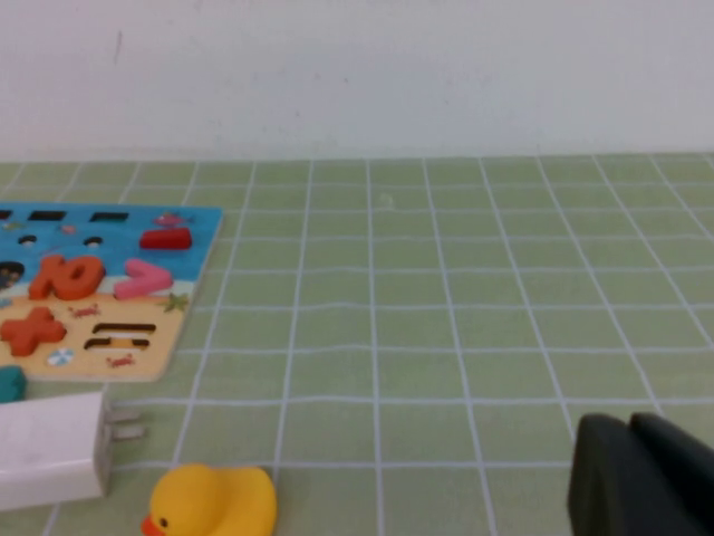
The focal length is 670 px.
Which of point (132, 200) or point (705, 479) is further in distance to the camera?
point (132, 200)

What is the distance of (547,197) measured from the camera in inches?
21.98

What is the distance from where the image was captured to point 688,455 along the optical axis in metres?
0.096

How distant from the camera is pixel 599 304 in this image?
1.477ft

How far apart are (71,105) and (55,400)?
332 mm

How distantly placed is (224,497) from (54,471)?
7.6 centimetres

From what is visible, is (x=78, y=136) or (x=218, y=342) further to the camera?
(x=78, y=136)

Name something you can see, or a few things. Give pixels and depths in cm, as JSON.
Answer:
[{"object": "board", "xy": [169, 346], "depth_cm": 39.1}]

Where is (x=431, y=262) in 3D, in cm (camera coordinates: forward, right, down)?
(48.1, 5.9, -0.9)

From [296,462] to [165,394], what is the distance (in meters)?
0.086

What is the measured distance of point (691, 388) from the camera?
0.391 meters

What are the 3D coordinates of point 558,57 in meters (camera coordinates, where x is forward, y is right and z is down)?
(0.565, 0.175, -0.182)

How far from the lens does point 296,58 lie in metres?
0.553

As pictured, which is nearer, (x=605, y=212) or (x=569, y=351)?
(x=569, y=351)

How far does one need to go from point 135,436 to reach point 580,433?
286mm

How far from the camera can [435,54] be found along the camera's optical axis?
557 millimetres

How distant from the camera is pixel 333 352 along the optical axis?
1.331 feet

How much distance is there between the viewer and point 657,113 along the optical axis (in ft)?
1.976
